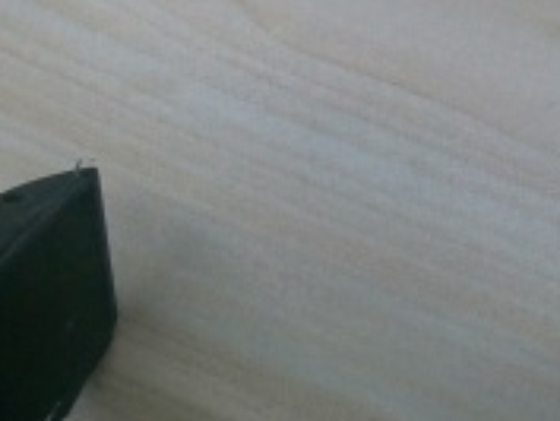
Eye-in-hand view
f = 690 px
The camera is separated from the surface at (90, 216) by 8 cm.
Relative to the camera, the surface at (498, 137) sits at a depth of 11 cm.
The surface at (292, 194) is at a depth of 11 cm.
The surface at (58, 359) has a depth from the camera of 8 cm.
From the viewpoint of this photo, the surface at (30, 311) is 7 cm away.
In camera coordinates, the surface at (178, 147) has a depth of 11 cm.
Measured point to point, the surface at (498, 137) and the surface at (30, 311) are 7 cm apart.
